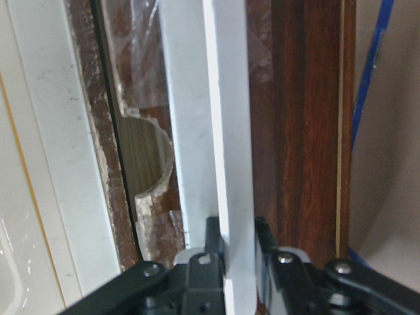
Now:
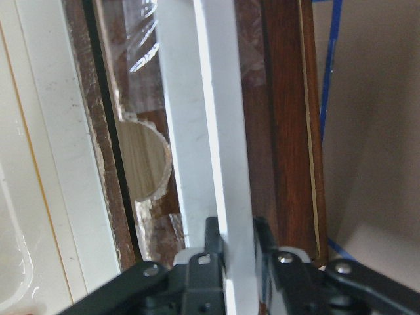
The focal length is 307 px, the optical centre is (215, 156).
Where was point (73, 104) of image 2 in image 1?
[72, 97]
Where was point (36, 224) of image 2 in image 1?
[27, 238]
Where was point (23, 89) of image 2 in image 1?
[9, 78]
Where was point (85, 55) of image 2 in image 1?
[87, 37]
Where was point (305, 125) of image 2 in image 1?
[336, 126]
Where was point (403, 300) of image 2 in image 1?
on the gripper
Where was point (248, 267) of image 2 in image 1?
moved
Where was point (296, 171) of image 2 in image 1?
[323, 177]
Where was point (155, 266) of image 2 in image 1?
on the gripper
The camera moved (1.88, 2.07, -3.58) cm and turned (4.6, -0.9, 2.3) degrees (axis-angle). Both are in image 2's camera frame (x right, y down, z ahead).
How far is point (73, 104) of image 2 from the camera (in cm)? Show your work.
Match in image 1: (72, 97)
Lens distortion: small
Without the rotation = (72, 97) rotated by (-4.6, 0.9, -2.3) degrees = (78, 128)
Shift in y = 128 - 104 = 24 px
Pixels from centre = 128 - 156 = -28 px
Depth = (focal length × move down - pixels from centre × move ahead) / shift = (307 × 2.07 - (-28) × (-3.58)) / 24 = (635.49 - 100.24) / 24 = 535.25 / 24 = 22.3 cm
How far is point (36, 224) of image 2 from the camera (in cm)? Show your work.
Match in image 1: (27, 238)
Lens distortion: small
Without the rotation = (27, 238) rotated by (-4.6, 0.9, -2.3) degrees = (33, 272)
Shift in y = 272 - 224 = 48 px
Pixels from centre = 272 - 156 = 116 px
Depth = (focal length × move down - pixels from centre × move ahead) / shift = (307 × 2.07 - 116 × (-3.58)) / 48 = (635.49 - (-415.28)) / 48 = 1050.77 / 48 = 21.9 cm
